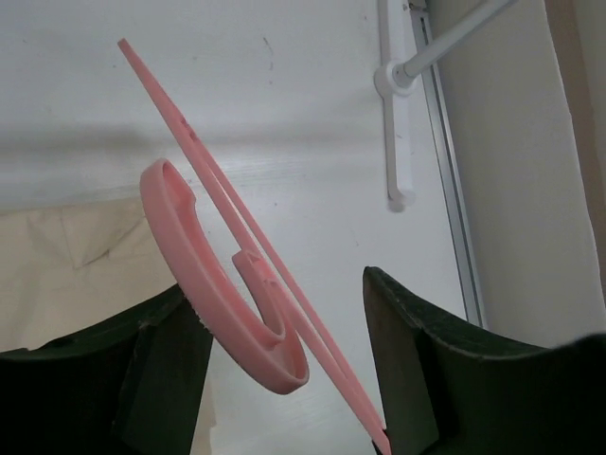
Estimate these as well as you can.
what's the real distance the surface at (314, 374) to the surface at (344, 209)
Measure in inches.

Approx. 8.2 inches

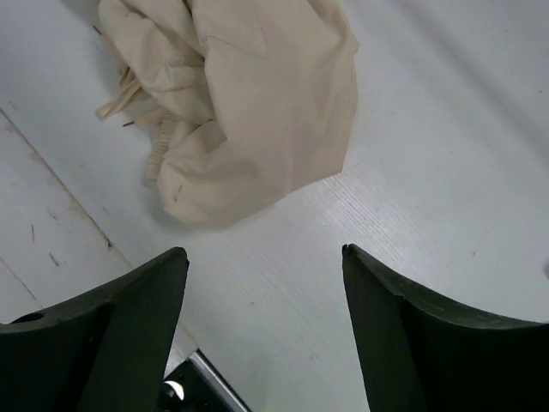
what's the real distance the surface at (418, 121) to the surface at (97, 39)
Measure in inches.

Approx. 15.3 inches

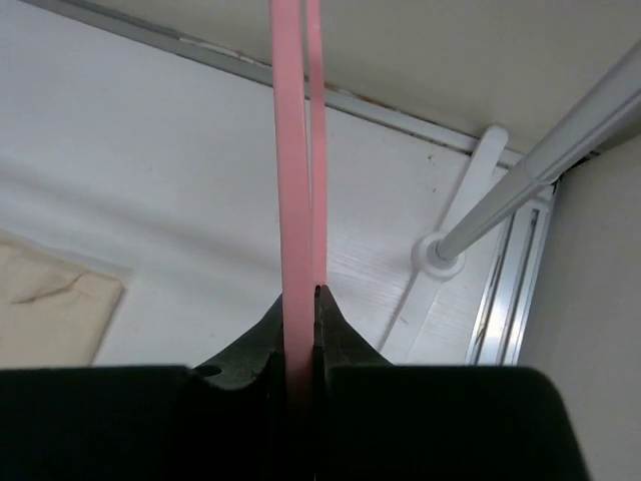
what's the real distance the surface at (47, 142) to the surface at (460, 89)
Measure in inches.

Approx. 20.3 inches

